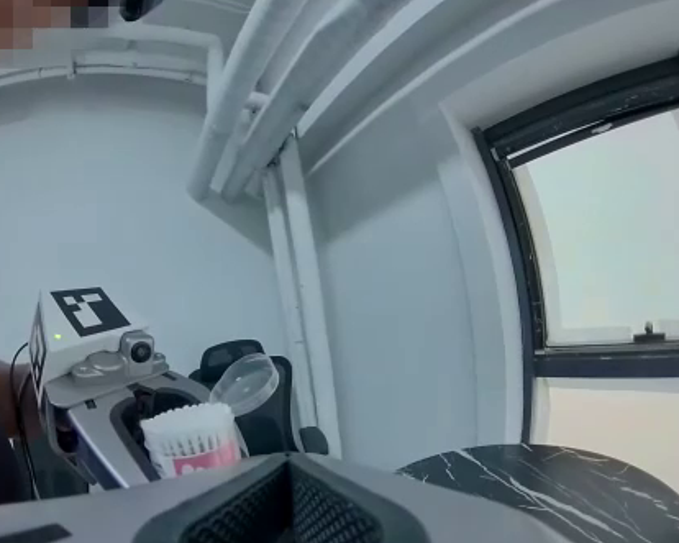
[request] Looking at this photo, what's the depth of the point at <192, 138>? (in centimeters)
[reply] 132.6cm
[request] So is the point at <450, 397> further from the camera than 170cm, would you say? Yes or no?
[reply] No
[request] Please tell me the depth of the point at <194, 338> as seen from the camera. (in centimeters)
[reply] 101.3cm
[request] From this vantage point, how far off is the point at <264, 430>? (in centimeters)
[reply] 91.1cm
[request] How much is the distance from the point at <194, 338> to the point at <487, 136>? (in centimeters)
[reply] 150.0cm
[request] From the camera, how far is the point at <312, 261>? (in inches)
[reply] 39.9in
